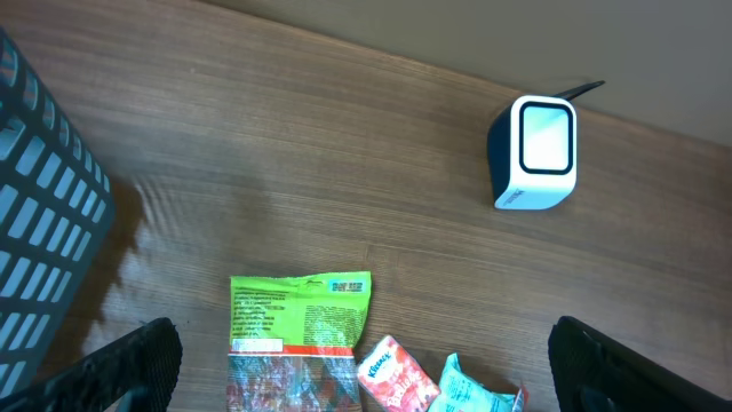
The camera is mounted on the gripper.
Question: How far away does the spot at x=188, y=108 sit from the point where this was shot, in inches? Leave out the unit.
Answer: 17.5

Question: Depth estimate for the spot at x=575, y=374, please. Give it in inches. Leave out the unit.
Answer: 3.3

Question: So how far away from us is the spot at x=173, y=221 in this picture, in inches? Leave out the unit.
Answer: 15.7

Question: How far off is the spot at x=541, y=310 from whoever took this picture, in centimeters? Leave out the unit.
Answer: 44.3

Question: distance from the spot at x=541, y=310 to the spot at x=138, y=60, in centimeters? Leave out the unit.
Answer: 57.9

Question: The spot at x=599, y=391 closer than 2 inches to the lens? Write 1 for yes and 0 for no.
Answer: 0

